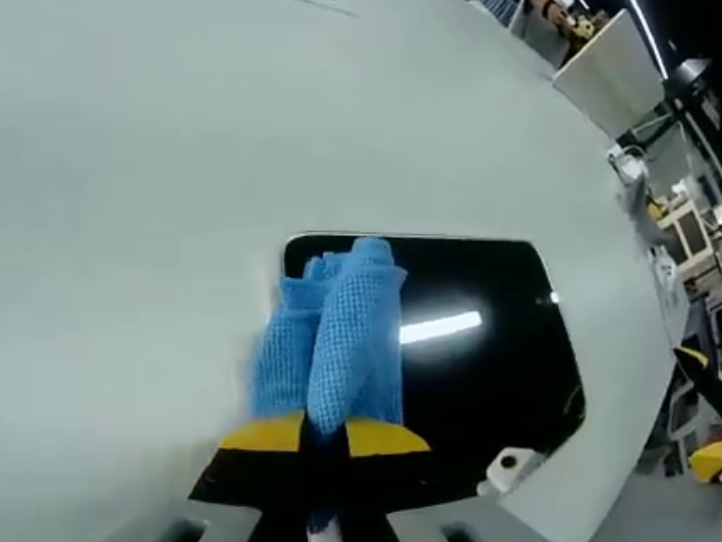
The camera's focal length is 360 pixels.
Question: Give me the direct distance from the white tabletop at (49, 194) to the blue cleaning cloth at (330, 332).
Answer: about 138 millimeters

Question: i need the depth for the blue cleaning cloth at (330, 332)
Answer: about 126 millimeters

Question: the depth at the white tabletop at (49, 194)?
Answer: about 110 millimeters

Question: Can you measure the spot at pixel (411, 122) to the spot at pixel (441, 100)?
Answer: about 93 millimeters

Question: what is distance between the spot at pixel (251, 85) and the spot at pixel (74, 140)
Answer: about 117 millimeters

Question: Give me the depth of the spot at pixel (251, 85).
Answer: about 200 millimeters

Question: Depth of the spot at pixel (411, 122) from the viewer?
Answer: about 275 millimeters

